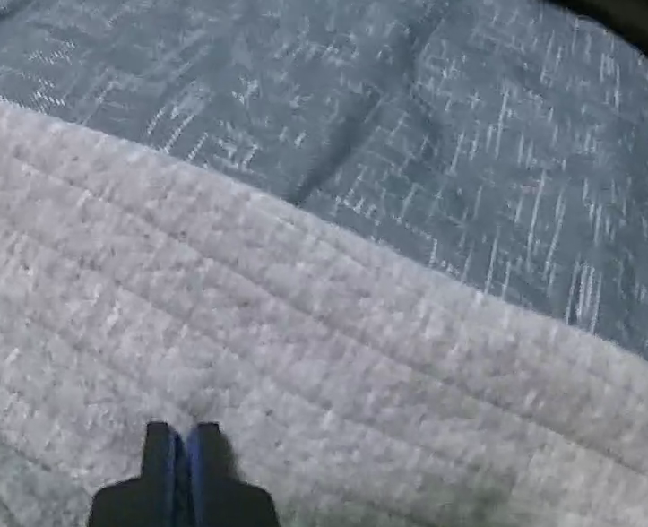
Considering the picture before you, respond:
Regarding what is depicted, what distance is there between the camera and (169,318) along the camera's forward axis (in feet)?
0.398

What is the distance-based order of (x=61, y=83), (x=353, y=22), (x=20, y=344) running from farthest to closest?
(x=353, y=22) → (x=61, y=83) → (x=20, y=344)

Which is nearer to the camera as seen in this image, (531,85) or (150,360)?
(150,360)

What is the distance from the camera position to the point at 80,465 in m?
0.105

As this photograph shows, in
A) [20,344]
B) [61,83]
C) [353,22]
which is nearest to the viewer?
[20,344]

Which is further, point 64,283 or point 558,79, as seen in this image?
point 558,79

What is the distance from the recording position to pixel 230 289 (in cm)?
12.4

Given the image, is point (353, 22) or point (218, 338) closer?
point (218, 338)

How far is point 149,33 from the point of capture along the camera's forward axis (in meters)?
0.184

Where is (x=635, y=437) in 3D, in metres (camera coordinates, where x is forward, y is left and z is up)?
(0.121, -0.084, -0.041)

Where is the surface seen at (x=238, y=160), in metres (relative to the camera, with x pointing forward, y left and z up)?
(0.157, 0.024, 0.030)

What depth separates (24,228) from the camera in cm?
12.4

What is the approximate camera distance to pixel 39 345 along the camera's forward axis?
0.115 m

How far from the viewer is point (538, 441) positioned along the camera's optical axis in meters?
0.122

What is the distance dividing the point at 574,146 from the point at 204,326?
160 millimetres

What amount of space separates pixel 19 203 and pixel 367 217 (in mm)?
95

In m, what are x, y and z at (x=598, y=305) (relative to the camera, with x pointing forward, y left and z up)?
(0.159, -0.088, -0.011)

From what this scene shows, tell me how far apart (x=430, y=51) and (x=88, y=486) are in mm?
195

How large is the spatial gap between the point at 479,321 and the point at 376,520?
0.165 feet

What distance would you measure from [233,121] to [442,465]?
11.5 centimetres

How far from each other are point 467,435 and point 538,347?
0.088 ft

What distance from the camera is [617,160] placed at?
7.88 inches

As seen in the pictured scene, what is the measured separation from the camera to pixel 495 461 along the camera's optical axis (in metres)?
0.119
